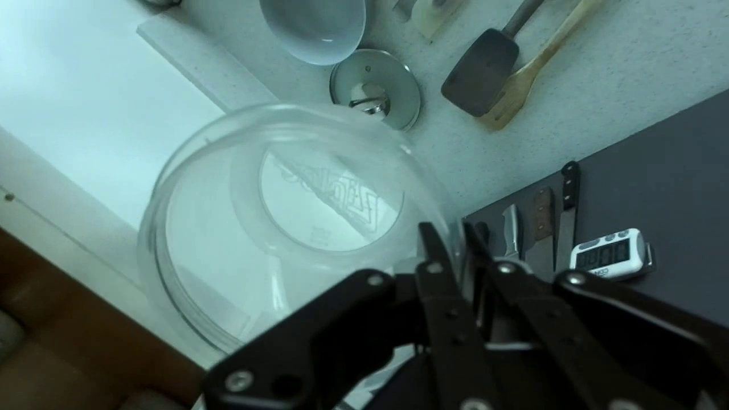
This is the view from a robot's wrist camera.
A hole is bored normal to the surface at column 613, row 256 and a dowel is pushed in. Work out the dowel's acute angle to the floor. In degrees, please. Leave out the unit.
1
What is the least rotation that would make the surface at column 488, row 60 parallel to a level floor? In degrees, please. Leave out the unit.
36
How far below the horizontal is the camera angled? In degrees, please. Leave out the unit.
43
